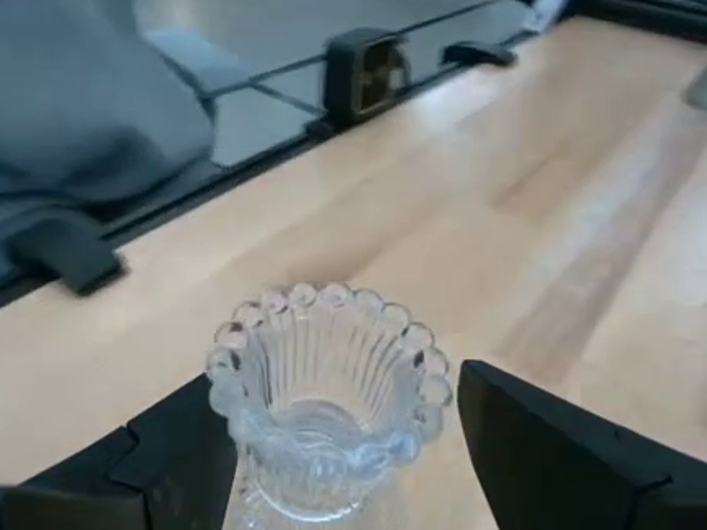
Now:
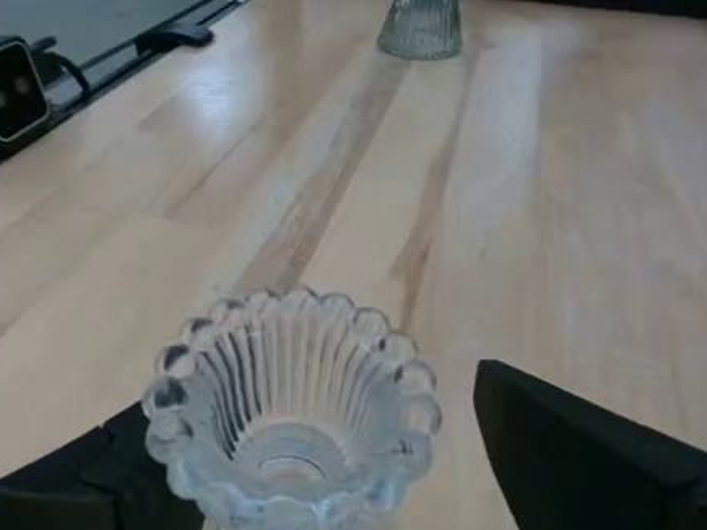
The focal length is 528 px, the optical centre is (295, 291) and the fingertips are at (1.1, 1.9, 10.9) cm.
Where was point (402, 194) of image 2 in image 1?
out of view
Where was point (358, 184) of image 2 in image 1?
[670, 221]
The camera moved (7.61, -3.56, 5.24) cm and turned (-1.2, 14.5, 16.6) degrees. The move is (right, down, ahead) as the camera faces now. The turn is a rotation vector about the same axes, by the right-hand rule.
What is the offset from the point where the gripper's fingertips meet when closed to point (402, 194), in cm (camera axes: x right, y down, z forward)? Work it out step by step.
Same point in image 1: out of view, so can't triangulate
Estimated depth ≈ 26.6 cm
Right of the camera = (x - centre x) · depth / focal length = (402 - 295) · 26.6 / 528 = 5.4 cm
Down from the camera = (y - centre y) · depth / focal length = (194 - 291) · 26.6 / 528 = -4.9 cm
From the fingertips = (right, down, depth) - fingertips = (5.4, -4.9, 26.6) - (1.1, 1.9, 10.9) = (4.3, -6.8, 15.7) cm
Would closing now pinch that exact spot? no
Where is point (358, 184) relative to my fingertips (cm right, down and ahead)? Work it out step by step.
Same point in image 1: (670, 221)
Lens distortion: small
Without the rotation = (670, 221) rotated by (1.2, -14.5, -16.6) degrees = (468, 145)
Parallax in x = 468 - 358 = 110 px
Pixels from centre = 468 - 295 = 173 px
Depth = (focal length · move right - pixels from centre · move ahead) / parallax = (528 · 7.61 - 173 · 5.24) / 110 = (4018.08 - 906.52) / 110 = 3111.56 / 110 = 28.3 cm
Right of the camera = (x - centre x) · depth / focal length = (358 - 295) · 28.3 / 528 = 3.4 cm
Down from the camera = (y - centre y) · depth / focal length = (184 - 291) · 28.3 / 528 = -5.7 cm
From the fingertips = (right, down, depth) - fingertips = (3.4, -5.7, 28.3) - (1.1, 1.9, 10.9) = (2.3, -7.6, 17.4) cm
Would closing now pinch that exact spot? no
